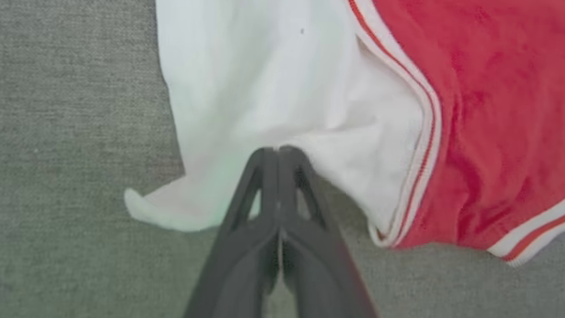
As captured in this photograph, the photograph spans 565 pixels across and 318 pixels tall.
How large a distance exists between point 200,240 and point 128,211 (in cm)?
2.3

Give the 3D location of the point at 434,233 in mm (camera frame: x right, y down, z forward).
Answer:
(54, 26, 166)

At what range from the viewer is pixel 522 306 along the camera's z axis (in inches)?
7.62

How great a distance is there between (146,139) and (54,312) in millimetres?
53

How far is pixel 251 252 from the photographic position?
7.4 cm

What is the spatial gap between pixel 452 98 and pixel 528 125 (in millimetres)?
36

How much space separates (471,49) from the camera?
175mm

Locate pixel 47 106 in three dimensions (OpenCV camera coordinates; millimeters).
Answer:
(-69, -15, 131)

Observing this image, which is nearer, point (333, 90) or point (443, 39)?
point (333, 90)

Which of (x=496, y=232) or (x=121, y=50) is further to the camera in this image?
(x=496, y=232)

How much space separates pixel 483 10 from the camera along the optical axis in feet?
0.58

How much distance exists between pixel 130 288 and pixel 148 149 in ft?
0.13

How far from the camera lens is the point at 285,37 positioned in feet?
0.44

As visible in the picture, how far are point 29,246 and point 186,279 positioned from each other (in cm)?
4.4

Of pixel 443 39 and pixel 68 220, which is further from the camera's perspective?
pixel 443 39

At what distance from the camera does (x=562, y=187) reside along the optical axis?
0.615ft

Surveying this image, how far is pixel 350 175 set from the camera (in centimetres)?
14.0

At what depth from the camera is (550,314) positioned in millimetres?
199

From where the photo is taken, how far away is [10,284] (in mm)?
127

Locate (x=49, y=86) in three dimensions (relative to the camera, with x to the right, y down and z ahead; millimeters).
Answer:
(-69, -21, 132)

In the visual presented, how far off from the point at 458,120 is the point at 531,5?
0.07 meters
